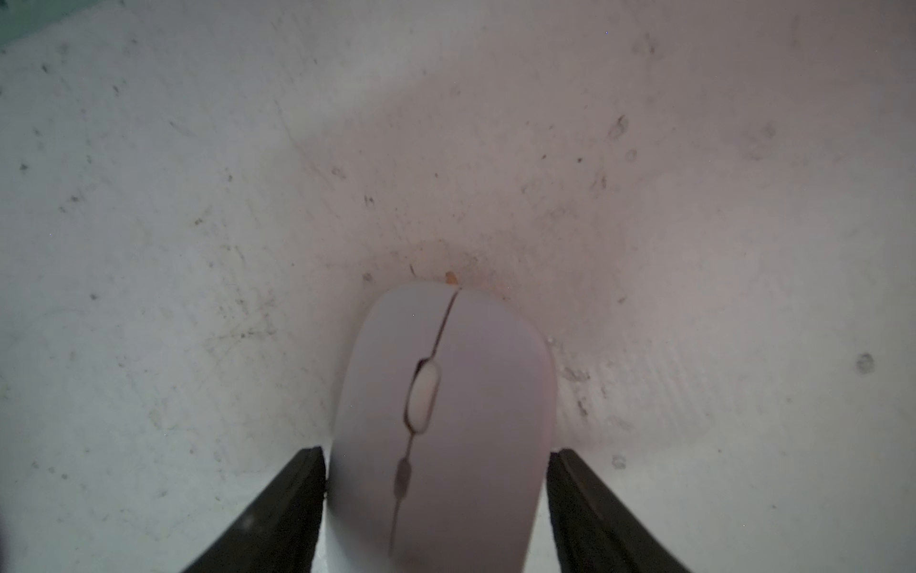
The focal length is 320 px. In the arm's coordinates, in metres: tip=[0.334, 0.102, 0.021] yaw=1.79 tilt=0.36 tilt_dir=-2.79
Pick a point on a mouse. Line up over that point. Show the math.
Mouse: pixel (396, 514)
Going straight down, the gripper lands at: (444, 468)
Error right in the picture ≈ -0.011 m
Error up in the picture ≈ 0.002 m
Picture right, in the arm's axes = (cos(yaw), sin(yaw)) = (cos(1.79), sin(1.79)) = (-0.217, 0.976)
Picture up, in the arm's axes = (-sin(yaw), cos(yaw)) = (-0.976, -0.217)
Move = error right × picture right + error up × picture up = -0.011 × (-0.217, 0.976) + 0.002 × (-0.976, -0.217) = (0.000, -0.011) m
Goal = tip + move = (0.334, 0.102) + (0.000, -0.011) = (0.334, 0.091) m
Length of the move = √(0.000² + (-0.011)²) = 0.011 m
Lined up before moving (within 0.02 m)? 0.011 < 0.02, so yes
